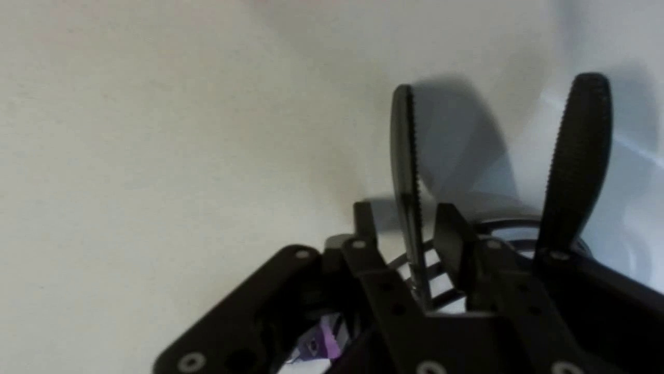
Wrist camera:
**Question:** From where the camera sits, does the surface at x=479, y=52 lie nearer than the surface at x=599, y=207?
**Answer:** Yes

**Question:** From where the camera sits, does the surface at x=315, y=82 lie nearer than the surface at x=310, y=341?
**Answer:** Yes

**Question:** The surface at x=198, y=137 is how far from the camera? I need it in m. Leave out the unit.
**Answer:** 0.140

